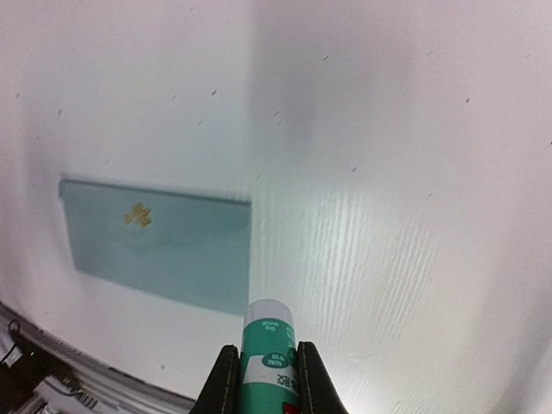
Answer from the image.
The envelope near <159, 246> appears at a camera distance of twenty-six centimetres.
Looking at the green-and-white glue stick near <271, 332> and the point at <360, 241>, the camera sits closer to the green-and-white glue stick near <271, 332>.
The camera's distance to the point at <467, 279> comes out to twenty-one centimetres.
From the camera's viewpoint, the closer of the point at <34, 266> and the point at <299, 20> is the point at <299, 20>.
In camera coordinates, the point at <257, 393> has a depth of seven centimetres.
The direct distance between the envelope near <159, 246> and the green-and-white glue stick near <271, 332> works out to nineteen centimetres.
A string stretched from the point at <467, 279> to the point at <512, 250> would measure five centimetres.
